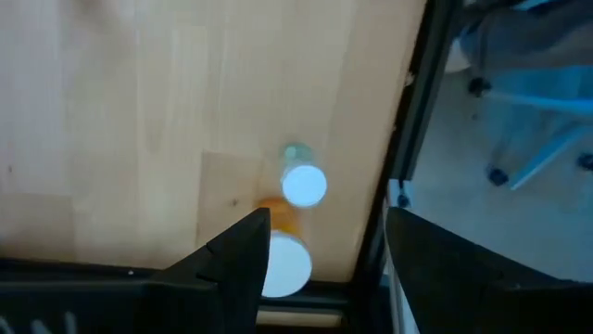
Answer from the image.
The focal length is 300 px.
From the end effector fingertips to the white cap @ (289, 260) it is nine centimetres.
